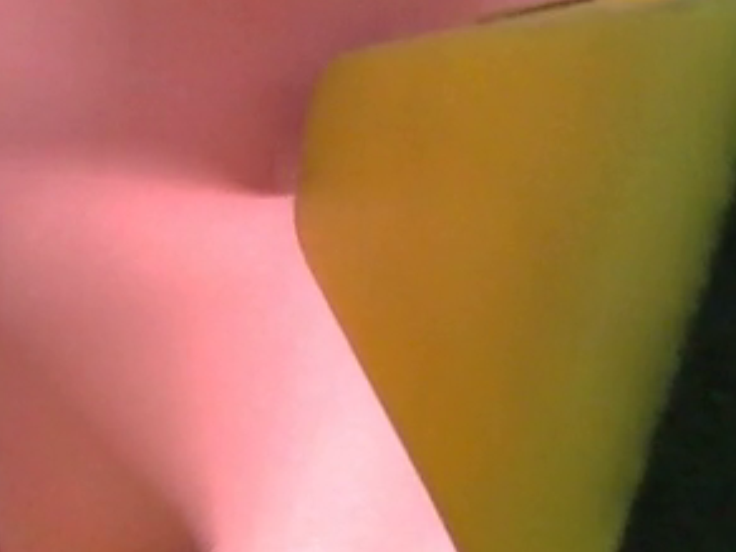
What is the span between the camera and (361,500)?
0.112 m

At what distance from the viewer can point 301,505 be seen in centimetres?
10.4

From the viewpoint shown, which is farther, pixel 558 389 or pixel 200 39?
pixel 200 39

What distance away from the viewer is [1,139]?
2.70 inches

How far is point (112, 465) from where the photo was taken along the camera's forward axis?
83 mm

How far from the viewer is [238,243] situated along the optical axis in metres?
0.089

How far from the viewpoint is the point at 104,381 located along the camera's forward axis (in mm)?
81

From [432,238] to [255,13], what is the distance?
0.031m

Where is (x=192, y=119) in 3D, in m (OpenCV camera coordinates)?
(-0.015, -0.013, 0.082)

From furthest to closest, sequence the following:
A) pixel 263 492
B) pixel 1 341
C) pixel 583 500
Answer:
pixel 263 492
pixel 1 341
pixel 583 500

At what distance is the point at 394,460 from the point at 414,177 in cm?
5.5

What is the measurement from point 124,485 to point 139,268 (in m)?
0.020

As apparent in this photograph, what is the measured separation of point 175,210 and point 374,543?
0.052 metres

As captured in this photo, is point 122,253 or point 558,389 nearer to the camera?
point 558,389

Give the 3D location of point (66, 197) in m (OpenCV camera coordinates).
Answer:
(-0.023, -0.006, 0.074)

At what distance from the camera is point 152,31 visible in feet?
0.252

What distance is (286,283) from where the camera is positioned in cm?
9.5

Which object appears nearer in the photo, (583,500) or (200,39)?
(583,500)

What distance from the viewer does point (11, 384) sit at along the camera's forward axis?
7.4cm

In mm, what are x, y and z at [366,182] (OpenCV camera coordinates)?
(0, -7, 76)

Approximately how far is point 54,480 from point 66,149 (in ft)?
0.090

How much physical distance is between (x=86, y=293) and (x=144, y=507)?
0.022 metres

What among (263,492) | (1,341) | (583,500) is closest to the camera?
(583,500)
